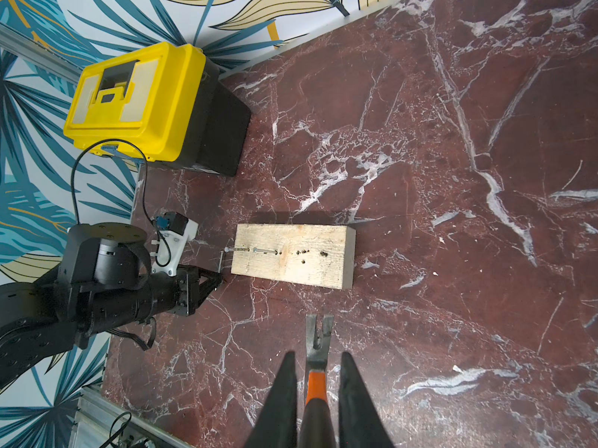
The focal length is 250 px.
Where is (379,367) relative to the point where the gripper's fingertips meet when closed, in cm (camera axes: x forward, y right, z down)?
(22.6, 9.7, 12.4)

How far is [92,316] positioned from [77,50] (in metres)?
0.634

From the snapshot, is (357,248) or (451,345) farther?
(357,248)

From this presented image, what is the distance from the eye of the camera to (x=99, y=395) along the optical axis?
25.40 inches

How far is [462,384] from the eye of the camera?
10.73 inches

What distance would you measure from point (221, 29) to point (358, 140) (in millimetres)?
378

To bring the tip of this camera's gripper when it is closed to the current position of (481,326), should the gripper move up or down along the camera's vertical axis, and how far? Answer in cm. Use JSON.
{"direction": "down", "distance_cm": 5.9}

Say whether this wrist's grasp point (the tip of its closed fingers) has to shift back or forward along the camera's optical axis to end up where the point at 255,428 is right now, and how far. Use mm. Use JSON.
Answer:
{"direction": "back", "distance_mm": 36}

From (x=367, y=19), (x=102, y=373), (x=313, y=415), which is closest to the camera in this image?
(x=313, y=415)

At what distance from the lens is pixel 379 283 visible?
1.111 ft

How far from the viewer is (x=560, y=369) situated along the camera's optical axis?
233mm

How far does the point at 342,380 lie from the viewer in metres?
0.076

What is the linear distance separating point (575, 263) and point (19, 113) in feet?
3.330

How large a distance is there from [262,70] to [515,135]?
46.8cm

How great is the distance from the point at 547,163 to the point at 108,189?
94.3 cm

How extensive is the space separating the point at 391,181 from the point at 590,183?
204 mm

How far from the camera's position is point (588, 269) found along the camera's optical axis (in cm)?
23.3

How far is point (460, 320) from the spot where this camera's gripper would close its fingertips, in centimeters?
26.7

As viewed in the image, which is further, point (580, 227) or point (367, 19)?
point (367, 19)

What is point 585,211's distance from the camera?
0.240 m

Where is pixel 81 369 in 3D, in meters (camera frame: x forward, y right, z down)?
(0.684, -0.549, 0.345)

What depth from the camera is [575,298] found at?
9.23 inches

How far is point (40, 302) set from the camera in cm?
28.8

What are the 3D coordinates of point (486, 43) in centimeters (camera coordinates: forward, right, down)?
(31.5, 24.9, -22.4)

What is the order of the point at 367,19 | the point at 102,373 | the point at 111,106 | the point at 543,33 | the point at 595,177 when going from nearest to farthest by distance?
the point at 595,177 < the point at 543,33 < the point at 367,19 < the point at 111,106 < the point at 102,373

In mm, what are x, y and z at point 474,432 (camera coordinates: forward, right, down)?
(260, 189, 209)

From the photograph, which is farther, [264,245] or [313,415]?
[264,245]
